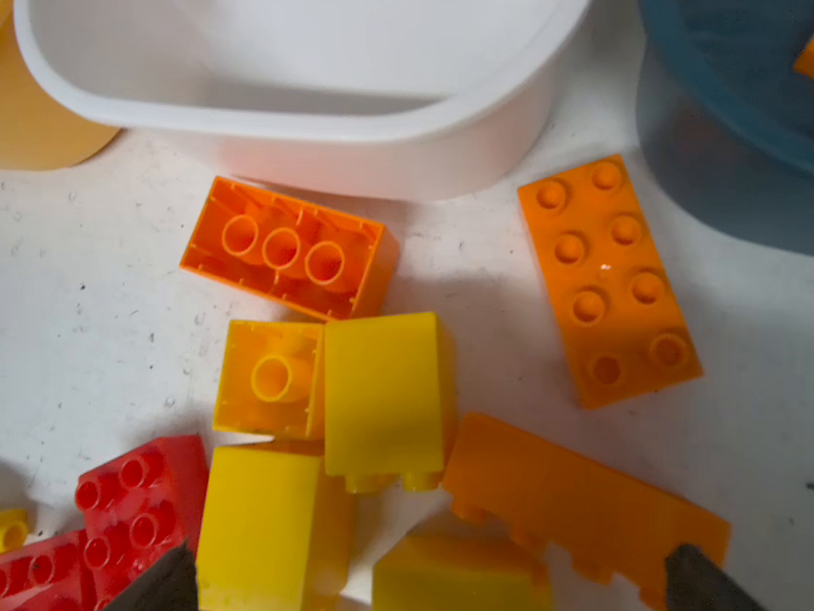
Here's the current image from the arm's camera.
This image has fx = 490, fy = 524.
I can touch the blue tray at column 784, row 161 with my fingertips by moving 64 mm to the right, 68 mm up and 28 mm forward.
The horizontal offset in the image from the tool tip to the white tray at column 330, row 22 is 42 mm to the left.
Laterally, the long orange brick at column 562, row 499 lies away from the gripper tips by 30 mm to the right.
Projected onto the approach axis, the distance from the fingertips to the long orange brick at column 562, row 499 comes to 21 mm.
The up/down move of the end effector in its own frame that lines it up with the white tray at column 330, row 22 is 91 mm up.
